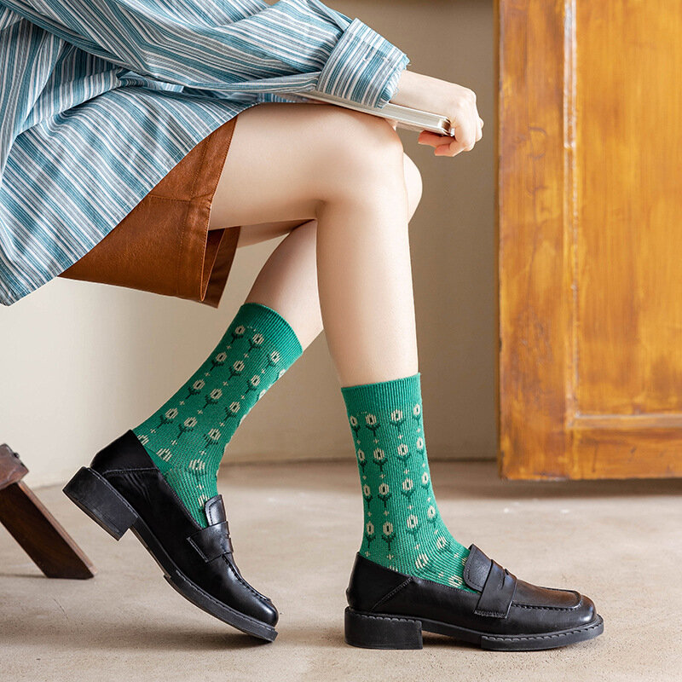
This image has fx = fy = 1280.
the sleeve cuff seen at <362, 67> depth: 4.1 feet
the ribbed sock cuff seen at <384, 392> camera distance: 4.2 feet
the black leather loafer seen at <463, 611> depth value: 4.3 feet
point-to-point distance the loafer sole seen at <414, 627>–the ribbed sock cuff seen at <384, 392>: 0.8 feet
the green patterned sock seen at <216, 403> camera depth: 4.5 feet
